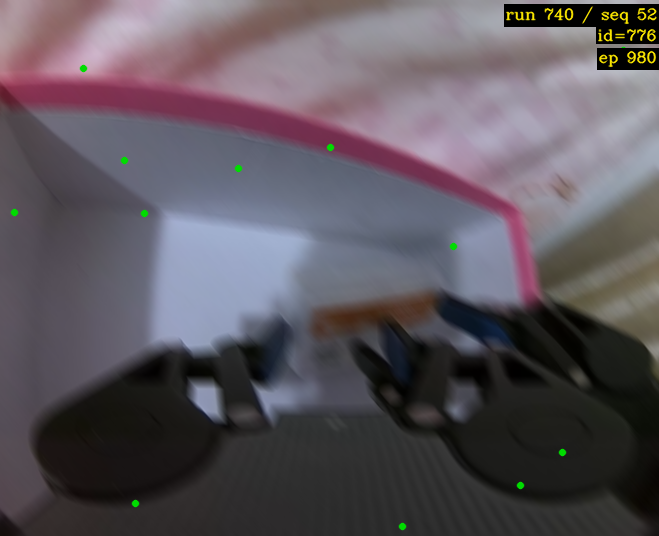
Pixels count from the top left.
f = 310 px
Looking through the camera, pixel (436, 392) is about 69 millimetres away.
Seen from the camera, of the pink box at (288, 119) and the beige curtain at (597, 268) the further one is the beige curtain.
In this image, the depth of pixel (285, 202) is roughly 154 millimetres.
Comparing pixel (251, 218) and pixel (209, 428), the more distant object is pixel (251, 218).
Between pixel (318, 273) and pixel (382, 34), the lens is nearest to pixel (382, 34).
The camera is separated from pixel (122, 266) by 145 millimetres.
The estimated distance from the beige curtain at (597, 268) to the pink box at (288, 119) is 599 millimetres.
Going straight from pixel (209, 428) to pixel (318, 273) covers 105 millimetres.
